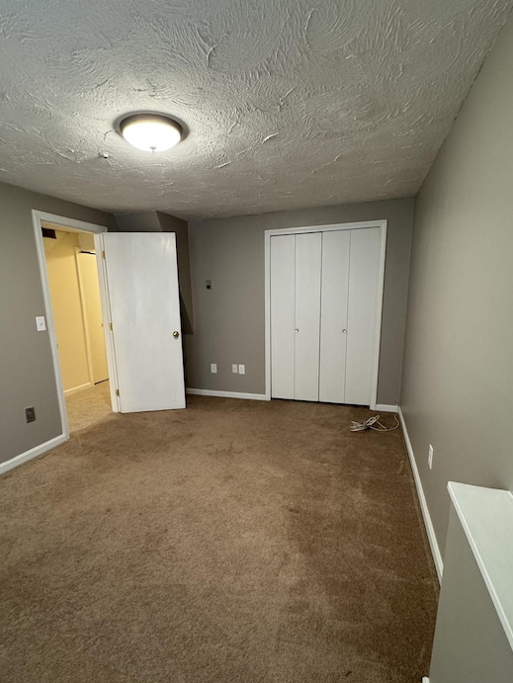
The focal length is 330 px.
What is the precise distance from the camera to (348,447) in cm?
285

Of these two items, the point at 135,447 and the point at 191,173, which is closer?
the point at 191,173

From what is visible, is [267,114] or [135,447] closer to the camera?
[267,114]

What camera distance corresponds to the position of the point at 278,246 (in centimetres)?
388

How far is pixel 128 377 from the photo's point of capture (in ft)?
12.2

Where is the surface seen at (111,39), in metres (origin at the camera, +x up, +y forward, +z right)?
(0.99, 1.15, -0.49)

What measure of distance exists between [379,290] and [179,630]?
10.8 ft

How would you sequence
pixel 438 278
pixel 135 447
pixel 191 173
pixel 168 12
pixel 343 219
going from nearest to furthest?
1. pixel 168 12
2. pixel 438 278
3. pixel 191 173
4. pixel 135 447
5. pixel 343 219

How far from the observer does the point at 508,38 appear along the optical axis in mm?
1160

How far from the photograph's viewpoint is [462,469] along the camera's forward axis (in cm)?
136

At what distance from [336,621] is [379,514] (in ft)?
2.62

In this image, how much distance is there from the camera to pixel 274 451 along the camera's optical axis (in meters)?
2.80

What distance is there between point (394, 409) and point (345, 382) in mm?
595

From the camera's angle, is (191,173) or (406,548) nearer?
(406,548)

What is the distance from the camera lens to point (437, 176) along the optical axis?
87.5 inches

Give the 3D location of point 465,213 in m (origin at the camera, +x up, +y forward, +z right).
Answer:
(0.54, 1.52, 0.89)

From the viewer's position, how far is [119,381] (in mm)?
3723

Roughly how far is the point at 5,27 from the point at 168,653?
2.25m

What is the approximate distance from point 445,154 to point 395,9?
110 cm

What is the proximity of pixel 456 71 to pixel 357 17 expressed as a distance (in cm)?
55

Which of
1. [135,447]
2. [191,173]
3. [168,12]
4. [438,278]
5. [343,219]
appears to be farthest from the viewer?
[343,219]

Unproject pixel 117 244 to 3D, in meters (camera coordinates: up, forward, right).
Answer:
(1.01, 3.53, -1.50)

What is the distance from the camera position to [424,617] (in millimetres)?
1338
